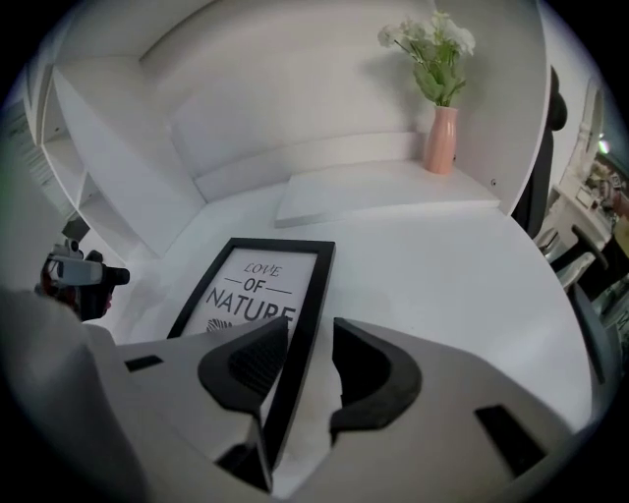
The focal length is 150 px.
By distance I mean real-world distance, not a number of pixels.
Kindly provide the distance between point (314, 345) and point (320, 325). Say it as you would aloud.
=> Seventeen millimetres.
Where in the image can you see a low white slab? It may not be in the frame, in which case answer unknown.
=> (364, 192)
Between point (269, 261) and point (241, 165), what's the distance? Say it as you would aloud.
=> Three hundred seven millimetres.
